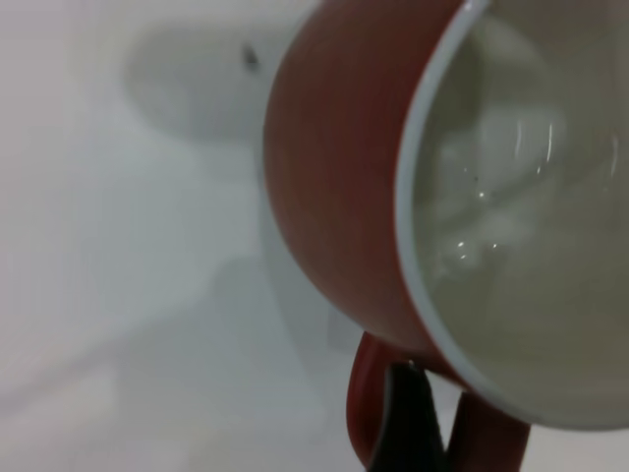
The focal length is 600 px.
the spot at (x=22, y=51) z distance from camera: 14 cm
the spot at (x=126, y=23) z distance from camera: 14 cm
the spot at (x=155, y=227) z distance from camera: 16 cm
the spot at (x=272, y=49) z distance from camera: 15 cm
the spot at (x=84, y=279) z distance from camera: 16 cm
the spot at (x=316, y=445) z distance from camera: 18 cm
